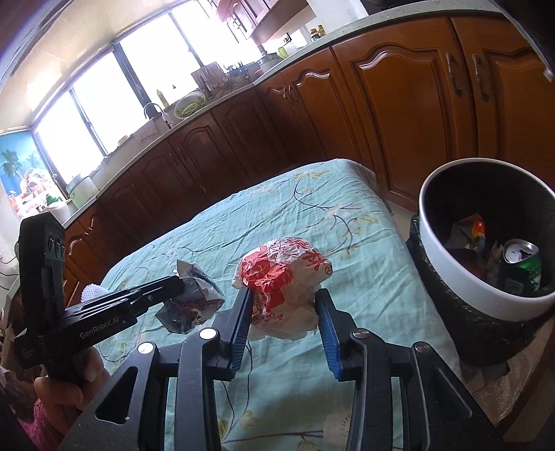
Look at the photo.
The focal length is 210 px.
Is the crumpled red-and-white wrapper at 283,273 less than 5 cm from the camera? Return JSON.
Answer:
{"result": false}
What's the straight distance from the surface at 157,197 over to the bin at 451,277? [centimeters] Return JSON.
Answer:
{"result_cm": 161.3}
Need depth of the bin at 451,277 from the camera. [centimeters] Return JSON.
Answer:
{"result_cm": 12.1}
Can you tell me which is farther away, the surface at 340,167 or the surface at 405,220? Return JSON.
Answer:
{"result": "surface at 405,220"}
